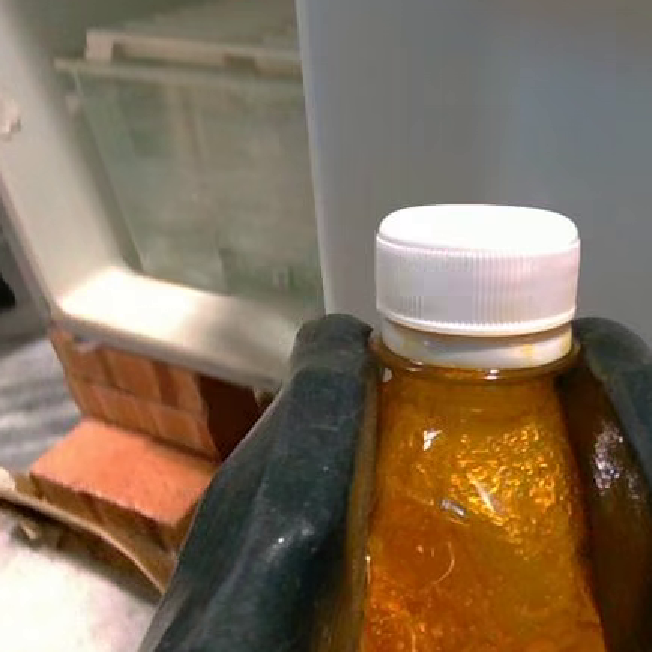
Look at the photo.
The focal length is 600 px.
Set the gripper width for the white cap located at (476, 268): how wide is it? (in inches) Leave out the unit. 1.0
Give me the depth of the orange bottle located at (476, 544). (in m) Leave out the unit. 0.075
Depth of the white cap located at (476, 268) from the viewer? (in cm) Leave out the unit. 7.1
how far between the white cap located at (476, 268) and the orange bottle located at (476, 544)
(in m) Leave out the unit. 0.034
